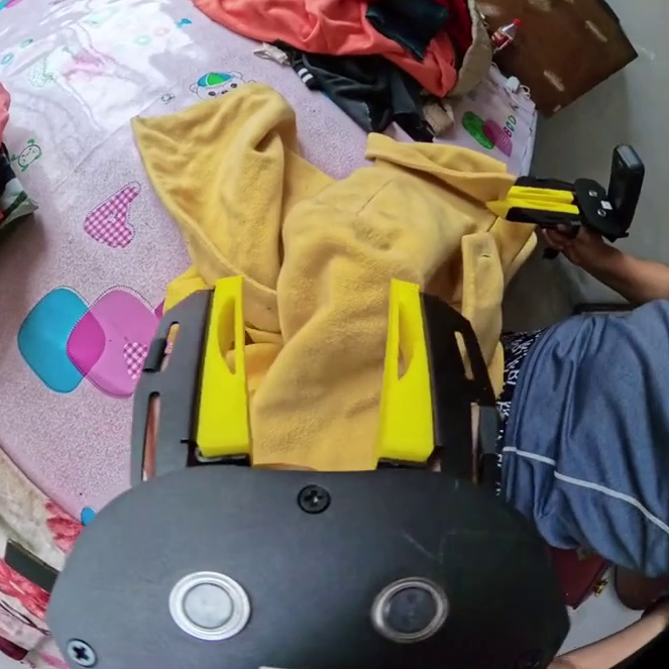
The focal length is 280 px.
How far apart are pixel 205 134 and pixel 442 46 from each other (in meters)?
0.551

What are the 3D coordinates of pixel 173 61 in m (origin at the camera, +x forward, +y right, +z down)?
(0.283, -0.274, -0.460)

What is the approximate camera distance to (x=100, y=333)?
0.883 feet

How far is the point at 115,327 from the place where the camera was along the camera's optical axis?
0.277 metres

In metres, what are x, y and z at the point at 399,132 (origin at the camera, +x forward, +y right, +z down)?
(0.451, 0.135, -0.380)

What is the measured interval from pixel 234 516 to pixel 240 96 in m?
0.463

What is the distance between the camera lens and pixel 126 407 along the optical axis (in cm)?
28.2

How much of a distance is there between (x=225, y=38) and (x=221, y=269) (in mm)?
509

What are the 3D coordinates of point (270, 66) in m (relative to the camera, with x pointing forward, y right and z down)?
(0.353, -0.107, -0.479)

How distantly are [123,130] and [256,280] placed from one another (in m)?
0.326

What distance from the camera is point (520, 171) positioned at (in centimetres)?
61.4

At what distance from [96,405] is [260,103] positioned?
1.478 ft

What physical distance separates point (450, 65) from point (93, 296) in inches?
30.77

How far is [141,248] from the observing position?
289 millimetres

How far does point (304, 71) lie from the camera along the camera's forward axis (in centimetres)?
36.5

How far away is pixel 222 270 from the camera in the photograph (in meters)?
0.241

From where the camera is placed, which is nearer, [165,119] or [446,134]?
[165,119]

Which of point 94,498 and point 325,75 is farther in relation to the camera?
point 325,75

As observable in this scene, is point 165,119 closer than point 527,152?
Yes

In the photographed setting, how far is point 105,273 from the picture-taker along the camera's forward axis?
26.9 cm

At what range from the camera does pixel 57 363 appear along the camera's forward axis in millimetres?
245
